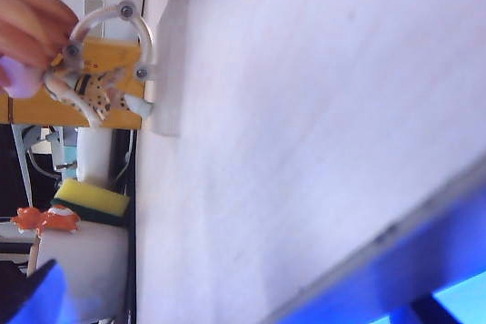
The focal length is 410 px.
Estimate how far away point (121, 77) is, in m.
0.19
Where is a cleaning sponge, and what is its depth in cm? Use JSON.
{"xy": [97, 205], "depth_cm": 42.0}
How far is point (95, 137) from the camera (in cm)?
45.9
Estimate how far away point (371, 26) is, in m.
0.05
